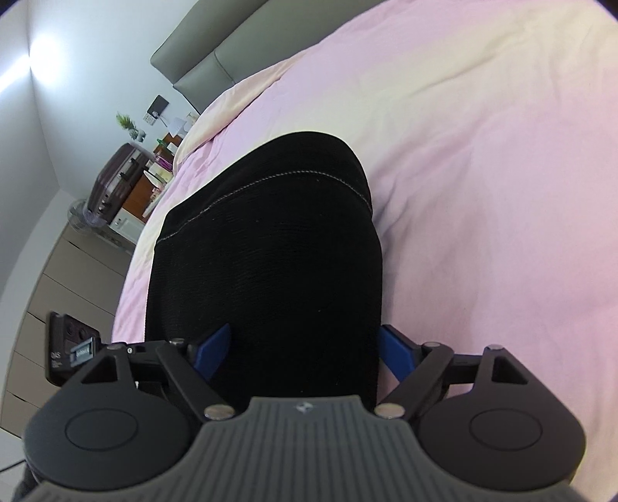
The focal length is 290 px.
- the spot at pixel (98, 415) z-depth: 5 centimetres.
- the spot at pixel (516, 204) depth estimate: 15 centimetres.
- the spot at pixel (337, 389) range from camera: 13 centimetres.
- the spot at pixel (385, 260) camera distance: 21 centimetres.
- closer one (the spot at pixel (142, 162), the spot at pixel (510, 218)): The spot at pixel (510, 218).
